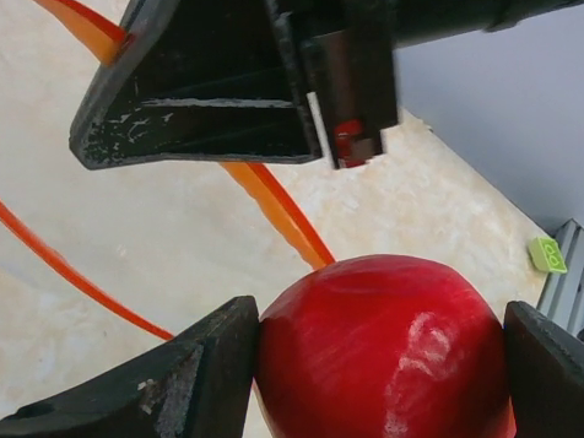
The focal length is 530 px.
**Question:** Which is closer: the spot at pixel (106, 226), the spot at pixel (223, 425)?
**Answer:** The spot at pixel (223, 425)

**Question:** How far from the spot at pixel (223, 425) is the spot at pixel (465, 3) in cm?
**Answer:** 11.7 cm

**Question:** What is the distance between the camera and the spot at pixel (545, 73) in cm?
**Answer:** 63.2 cm

**Question:** the depth at the spot at pixel (539, 50) in cm?
**Answer:** 62.3 cm

**Question:** Tell me: the spot at pixel (347, 210) or the spot at pixel (88, 353), which is nearer the camera?
**Answer:** The spot at pixel (88, 353)

